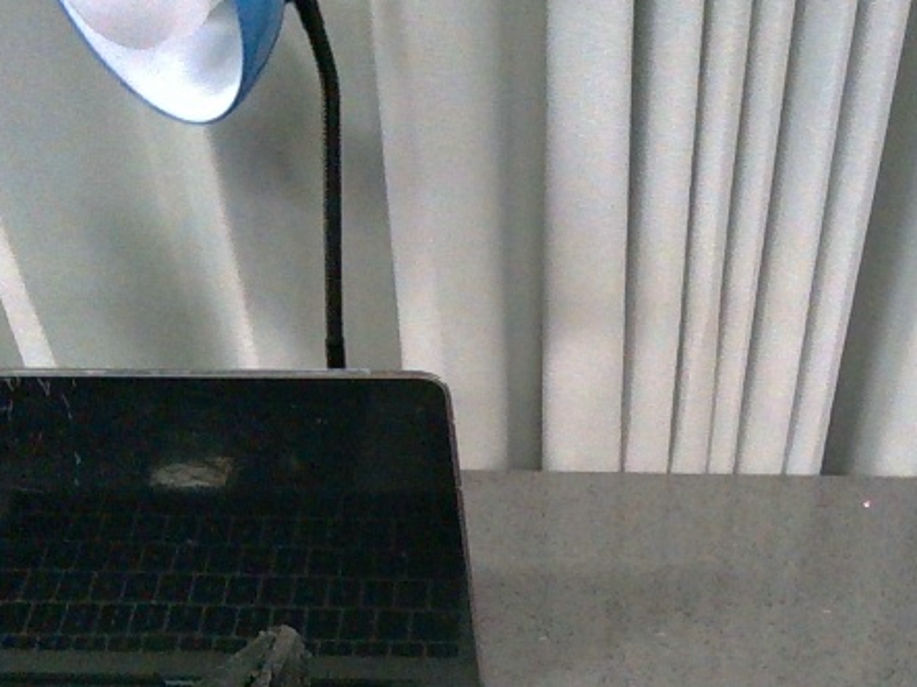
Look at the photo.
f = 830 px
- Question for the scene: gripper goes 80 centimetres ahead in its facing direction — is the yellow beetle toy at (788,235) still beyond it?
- Not in frame
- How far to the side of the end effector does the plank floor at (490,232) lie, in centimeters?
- Not in the image
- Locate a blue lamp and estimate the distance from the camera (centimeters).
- (164,23), 34.9 centimetres
